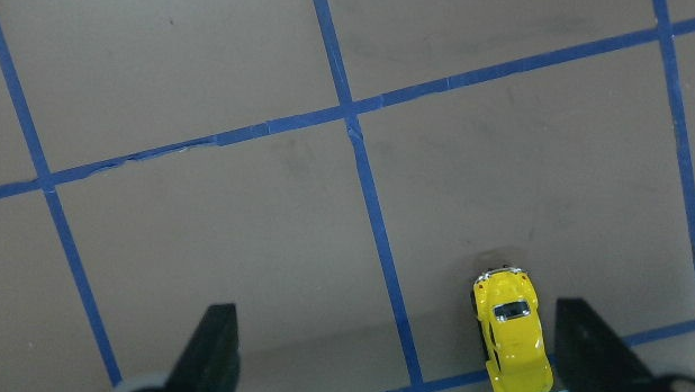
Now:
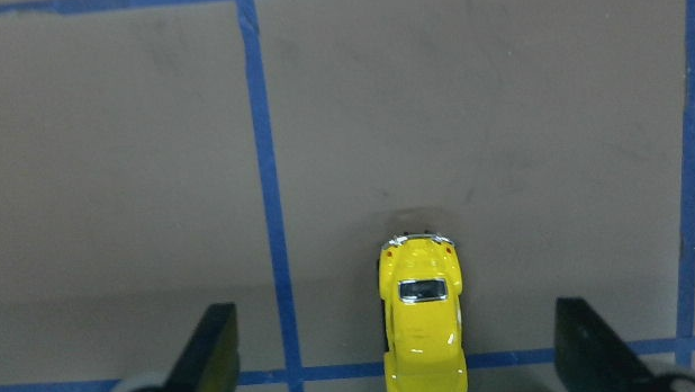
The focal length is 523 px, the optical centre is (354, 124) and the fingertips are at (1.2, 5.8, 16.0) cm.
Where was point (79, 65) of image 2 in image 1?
[235, 180]
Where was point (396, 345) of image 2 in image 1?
[498, 354]
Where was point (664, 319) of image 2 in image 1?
[689, 305]
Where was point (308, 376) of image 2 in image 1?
[429, 389]
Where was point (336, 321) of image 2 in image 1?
[445, 343]
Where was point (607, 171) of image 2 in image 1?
[629, 202]
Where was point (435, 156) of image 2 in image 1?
[502, 209]
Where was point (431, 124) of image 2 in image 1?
[496, 186]
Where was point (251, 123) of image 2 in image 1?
[364, 204]
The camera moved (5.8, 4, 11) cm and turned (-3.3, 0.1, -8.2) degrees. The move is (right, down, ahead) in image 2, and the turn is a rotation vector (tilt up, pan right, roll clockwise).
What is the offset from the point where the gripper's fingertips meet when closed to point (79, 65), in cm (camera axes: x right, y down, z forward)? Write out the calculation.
Match in image 1: (235, 180)
Lens distortion: small
Without the rotation = (235, 180) rotated by (3.3, -0.1, 8.2) degrees = (230, 132)
Disparity in x = 230 - 79 = 151 px
Pixels from centre = 230 - 354 = -124 px
Depth = (focal length * move right - pixels from centre * move ahead) / disparity = (523 * 5.8 - (-124) * 11) / 151 = (3033.4 - (-1364)) / 151 = 4397.4 / 151 = 29.1 cm
Right of the camera = (x - centre x) * depth / focal length = (79 - 354) * 29.1 / 523 = -15.3 cm
Down from the camera = (y - centre y) * depth / focal length = (65 - 124) * 29.1 / 523 = -3.3 cm
Offset = (right, down, depth) - fingertips = (-15.3, -3.3, 29.1) - (1.2, 5.8, 16.0) = (-16.5, -9.1, 13.1) cm
Between the fingers? no
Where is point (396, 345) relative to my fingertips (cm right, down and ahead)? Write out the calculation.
Match in image 1: (498, 354)
Lens distortion: small
Without the rotation = (498, 354) rotated by (3.3, -0.1, 8.2) degrees = (462, 336)
Disparity in x = 462 - 396 = 66 px
Pixels from centre = 462 - 354 = 108 px
Depth = (focal length * move right - pixels from centre * move ahead) / disparity = (523 * 5.8 - 108 * 11) / 66 = (3033.4 - 1188) / 66 = 1845.4 / 66 = 28.0 cm
Right of the camera = (x - centre x) * depth / focal length = (396 - 354) * 28.0 / 523 = 2.2 cm
Down from the camera = (y - centre y) * depth / focal length = (345 - 124) * 28.0 / 523 = 11.8 cm
Offset = (right, down, depth) - fingertips = (2.2, 11.8, 28.0) - (1.2, 5.8, 16.0) = (1.0, 6.0, 12.0) cm
Between the fingers? no
